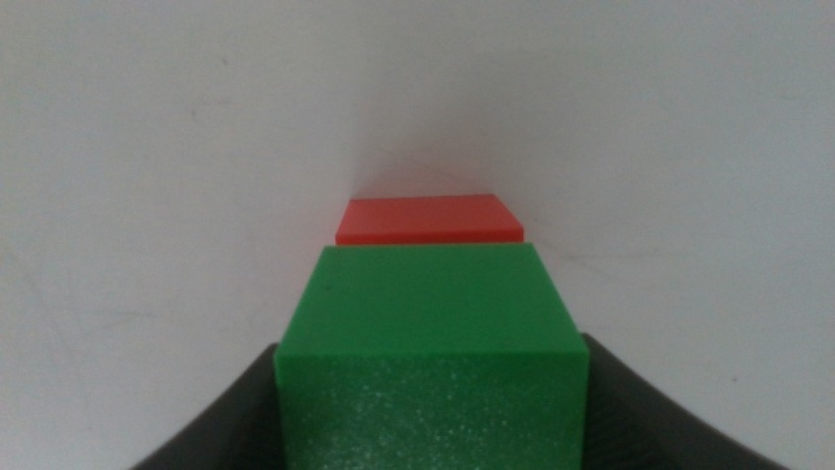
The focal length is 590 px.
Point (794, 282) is 0 mm above the tabletop.
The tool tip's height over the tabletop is 87 mm.
